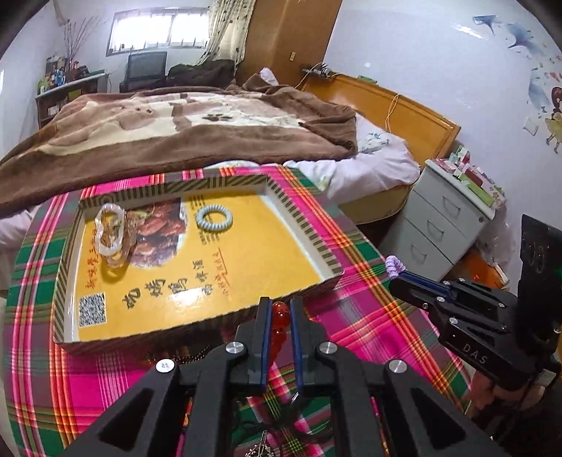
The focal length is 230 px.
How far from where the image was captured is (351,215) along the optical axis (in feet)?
2.777

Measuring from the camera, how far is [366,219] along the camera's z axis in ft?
3.019

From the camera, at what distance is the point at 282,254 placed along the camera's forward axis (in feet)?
0.992

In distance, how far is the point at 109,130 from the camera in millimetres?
572

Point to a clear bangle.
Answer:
(109, 234)

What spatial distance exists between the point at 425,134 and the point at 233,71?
79.32 inches

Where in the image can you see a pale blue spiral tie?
[214,220]

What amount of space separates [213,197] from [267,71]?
1.844 meters

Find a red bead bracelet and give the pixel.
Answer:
[278,318]

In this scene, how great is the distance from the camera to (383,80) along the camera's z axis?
131.5 cm

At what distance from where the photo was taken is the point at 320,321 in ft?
0.780

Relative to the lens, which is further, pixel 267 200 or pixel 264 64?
pixel 264 64

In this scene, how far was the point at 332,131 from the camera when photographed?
104.7cm

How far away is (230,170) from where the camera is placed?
17.63 inches

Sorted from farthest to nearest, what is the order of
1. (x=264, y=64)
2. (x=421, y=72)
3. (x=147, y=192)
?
1. (x=264, y=64)
2. (x=421, y=72)
3. (x=147, y=192)

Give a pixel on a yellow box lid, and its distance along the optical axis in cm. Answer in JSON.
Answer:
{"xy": [248, 256], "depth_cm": 28.5}

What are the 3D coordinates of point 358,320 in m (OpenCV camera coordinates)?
(0.095, 0.111, 0.249)

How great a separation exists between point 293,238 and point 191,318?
0.607ft

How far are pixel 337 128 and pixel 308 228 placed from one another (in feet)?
3.097

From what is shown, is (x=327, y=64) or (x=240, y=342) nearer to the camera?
(x=240, y=342)

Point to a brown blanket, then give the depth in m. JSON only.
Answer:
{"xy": [156, 134], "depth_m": 0.637}

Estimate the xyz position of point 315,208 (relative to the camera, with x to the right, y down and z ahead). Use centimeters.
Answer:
(6.3, -3.6, 41.2)
